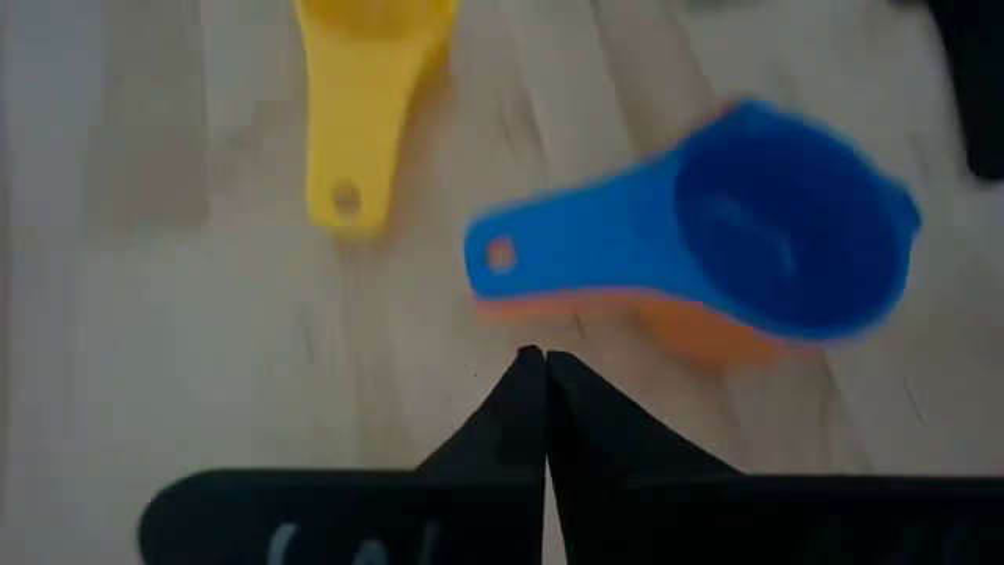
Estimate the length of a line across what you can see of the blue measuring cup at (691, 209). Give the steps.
Physical size ≈ 11.6 cm
Opposite edges: (556, 194), (914, 236)
Size in the image = √((914 - 556)² + (236 - 194)²) = 360 px
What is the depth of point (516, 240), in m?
0.158
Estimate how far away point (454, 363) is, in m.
0.187
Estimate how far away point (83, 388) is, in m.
0.169
